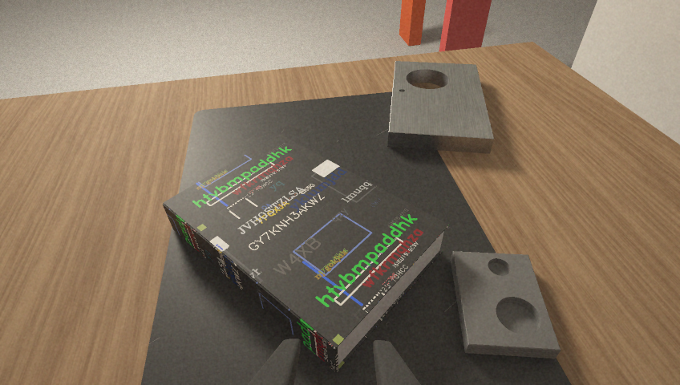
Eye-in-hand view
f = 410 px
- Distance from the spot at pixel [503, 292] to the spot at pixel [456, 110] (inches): 9.1
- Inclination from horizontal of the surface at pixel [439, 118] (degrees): 0
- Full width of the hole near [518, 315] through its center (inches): 1.1
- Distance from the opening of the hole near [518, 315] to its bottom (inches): 0.3
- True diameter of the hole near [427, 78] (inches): 2.1
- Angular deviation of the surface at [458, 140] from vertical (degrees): 2
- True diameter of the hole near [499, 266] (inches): 0.6
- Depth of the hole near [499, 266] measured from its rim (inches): 0.2
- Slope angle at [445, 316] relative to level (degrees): 0
